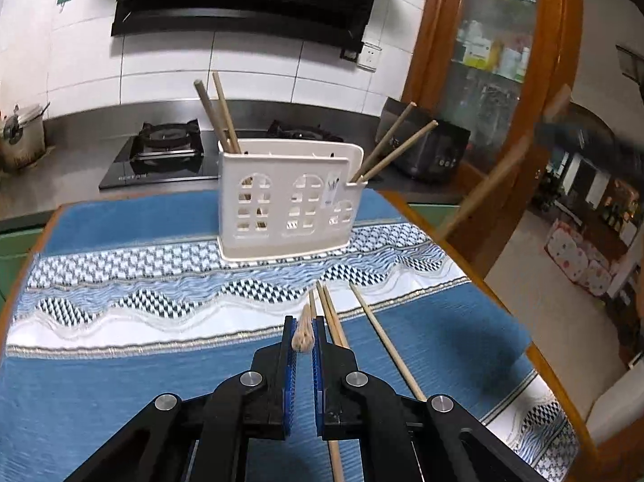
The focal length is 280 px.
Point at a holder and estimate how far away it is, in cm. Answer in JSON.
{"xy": [290, 203], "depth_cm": 32.5}
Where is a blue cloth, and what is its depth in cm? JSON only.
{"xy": [123, 394], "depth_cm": 18.5}
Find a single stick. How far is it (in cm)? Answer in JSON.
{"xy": [386, 345], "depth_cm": 28.5}
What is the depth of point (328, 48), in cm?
85.3
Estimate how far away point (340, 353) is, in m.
0.095
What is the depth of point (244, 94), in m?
0.887
